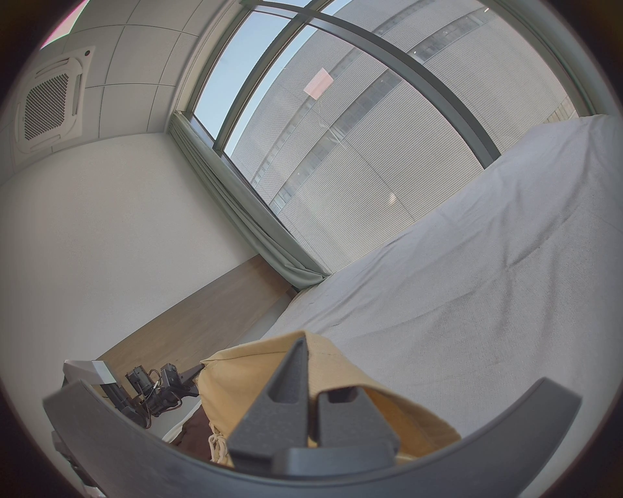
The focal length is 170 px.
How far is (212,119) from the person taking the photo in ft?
4.53

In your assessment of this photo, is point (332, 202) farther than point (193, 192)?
No

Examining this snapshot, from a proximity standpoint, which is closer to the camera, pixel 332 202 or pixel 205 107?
pixel 332 202

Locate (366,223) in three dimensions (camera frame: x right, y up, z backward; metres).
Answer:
(0.369, 0.171, -1.084)

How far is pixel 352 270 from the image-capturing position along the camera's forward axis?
2.989ft

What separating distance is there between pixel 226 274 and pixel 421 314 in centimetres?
116.7

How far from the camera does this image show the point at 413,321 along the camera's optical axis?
11.31 inches

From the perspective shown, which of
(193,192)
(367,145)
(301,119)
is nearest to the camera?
(367,145)

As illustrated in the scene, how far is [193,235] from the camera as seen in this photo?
1.14 meters

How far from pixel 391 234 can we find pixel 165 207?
1723 mm

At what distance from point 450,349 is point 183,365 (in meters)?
1.08

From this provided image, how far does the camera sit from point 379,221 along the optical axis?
1.04 metres

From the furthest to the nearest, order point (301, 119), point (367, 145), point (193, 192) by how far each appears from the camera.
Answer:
point (193, 192) > point (301, 119) > point (367, 145)

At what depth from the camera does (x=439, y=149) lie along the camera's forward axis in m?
0.72

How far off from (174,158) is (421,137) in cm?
223.2

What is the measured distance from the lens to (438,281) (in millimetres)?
322

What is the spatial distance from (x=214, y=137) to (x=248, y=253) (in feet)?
4.37

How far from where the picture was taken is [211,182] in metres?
1.31

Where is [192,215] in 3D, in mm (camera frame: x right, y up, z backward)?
(-986, 279, -1213)

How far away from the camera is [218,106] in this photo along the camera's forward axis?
1.29 meters

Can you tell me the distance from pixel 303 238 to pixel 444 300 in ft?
3.72

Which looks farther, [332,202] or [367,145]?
[332,202]

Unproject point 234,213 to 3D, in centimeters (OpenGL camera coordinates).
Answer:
(-63.5, 29.3, -130.6)
